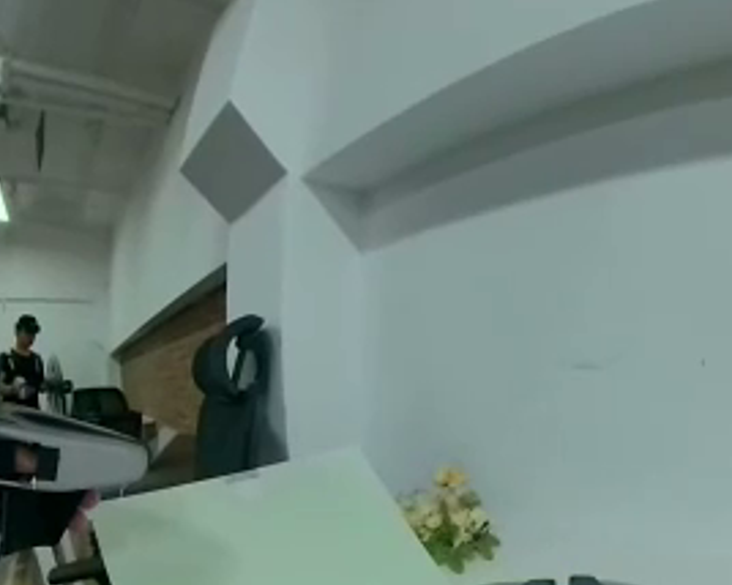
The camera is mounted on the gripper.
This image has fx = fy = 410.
[request] At what distance from the camera does the surface at [509, 345] appear? Roughly is fine. Say it as you would aloud.
[reply] Twenty-six inches
[request] Give the pixel coordinates of a pale tabletop.
[reply] [244, 542]
[request] nearer the camera? the surface at [402, 457] or the surface at [241, 580]
[reply] The surface at [241, 580]
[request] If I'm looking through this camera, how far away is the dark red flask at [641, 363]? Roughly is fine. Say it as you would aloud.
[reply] Not in frame
